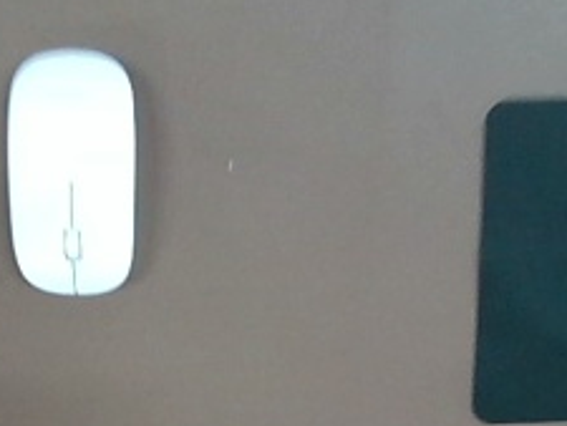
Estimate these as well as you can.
### In this picture, how far from the camera is the mouse (m)? Just the number.
0.446

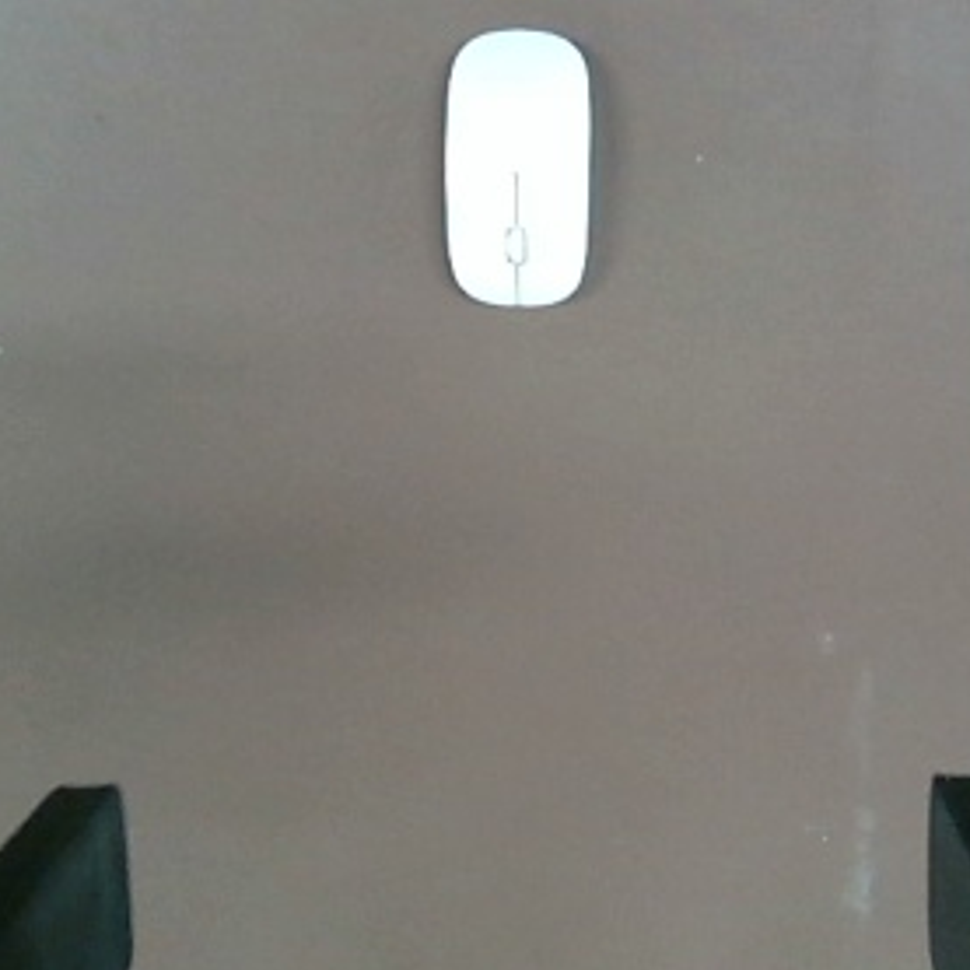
### In this picture, how far from the camera is the mouse at (520, 85) (m)? Just the number.
0.542

